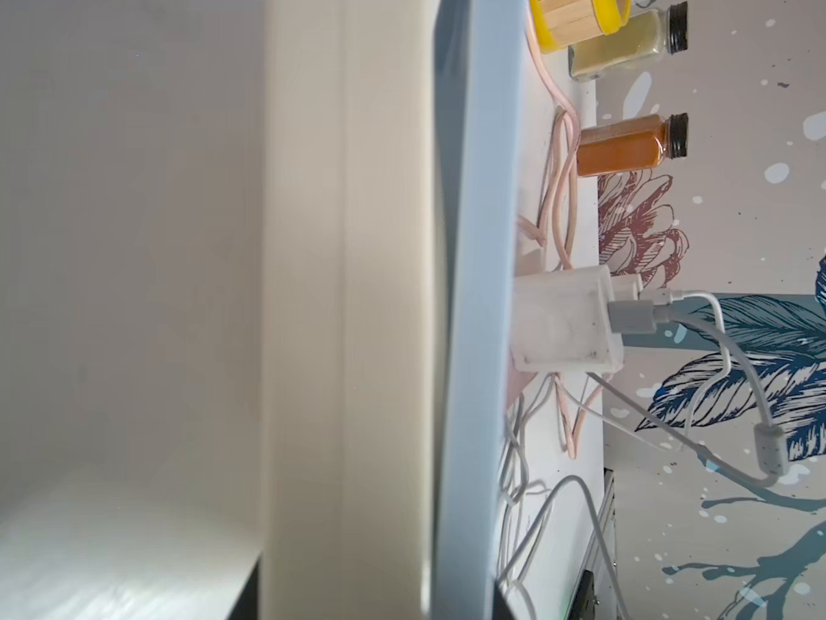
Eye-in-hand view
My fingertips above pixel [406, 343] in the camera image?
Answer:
No.
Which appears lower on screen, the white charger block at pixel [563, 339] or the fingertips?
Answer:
In the image, the fingertips appear lower than the white charger block at pixel [563, 339].
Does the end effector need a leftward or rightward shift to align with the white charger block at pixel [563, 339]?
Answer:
My answer: right.
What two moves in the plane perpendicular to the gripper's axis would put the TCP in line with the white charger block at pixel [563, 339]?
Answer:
You'd move 12.2 cm to the right and 4.7 cm down.
